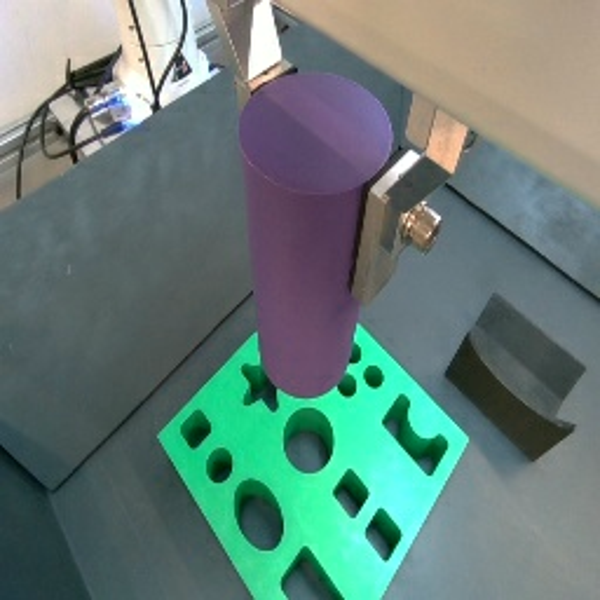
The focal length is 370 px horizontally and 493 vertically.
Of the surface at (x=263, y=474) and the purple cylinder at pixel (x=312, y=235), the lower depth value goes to the purple cylinder at pixel (x=312, y=235).
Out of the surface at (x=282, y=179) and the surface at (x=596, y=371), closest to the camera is the surface at (x=282, y=179).
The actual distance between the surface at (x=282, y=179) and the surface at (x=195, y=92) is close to 40.2 cm.
